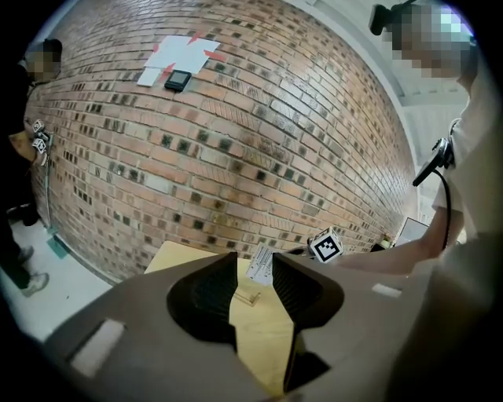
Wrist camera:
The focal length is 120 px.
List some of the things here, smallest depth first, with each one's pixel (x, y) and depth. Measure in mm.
white fiducial marker cube: [326, 246], 261 mm
white paper sheet: [260, 269], 357 mm

